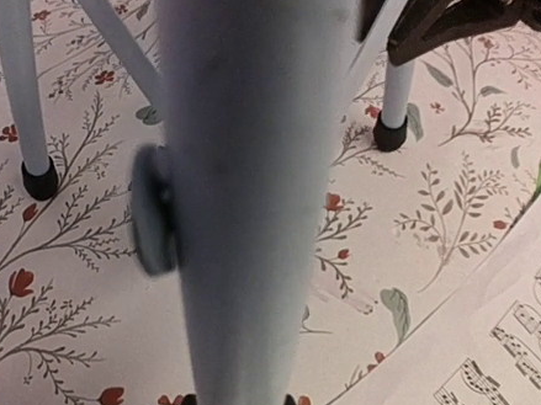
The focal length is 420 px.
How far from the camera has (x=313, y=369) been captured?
0.172 meters

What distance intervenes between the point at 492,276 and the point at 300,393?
118 millimetres

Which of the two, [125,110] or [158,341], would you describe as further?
[125,110]

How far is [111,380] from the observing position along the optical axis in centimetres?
16.1

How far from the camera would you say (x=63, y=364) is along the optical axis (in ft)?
0.532

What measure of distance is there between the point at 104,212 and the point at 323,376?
0.135 metres

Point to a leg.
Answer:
[240, 156]

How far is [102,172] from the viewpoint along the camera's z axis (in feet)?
0.720

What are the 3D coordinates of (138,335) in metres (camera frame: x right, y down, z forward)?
(-0.058, 0.060, 0.174)

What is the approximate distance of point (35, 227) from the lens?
198mm

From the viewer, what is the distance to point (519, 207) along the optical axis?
229 millimetres

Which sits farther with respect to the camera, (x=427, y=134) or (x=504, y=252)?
(x=427, y=134)

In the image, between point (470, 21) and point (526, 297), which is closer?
point (470, 21)

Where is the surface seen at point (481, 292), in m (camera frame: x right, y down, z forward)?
(0.109, 0.046, 0.196)

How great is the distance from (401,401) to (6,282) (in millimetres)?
196

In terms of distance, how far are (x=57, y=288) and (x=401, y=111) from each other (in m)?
0.197

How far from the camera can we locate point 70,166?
0.723 ft

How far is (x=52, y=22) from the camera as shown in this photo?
0.299 m
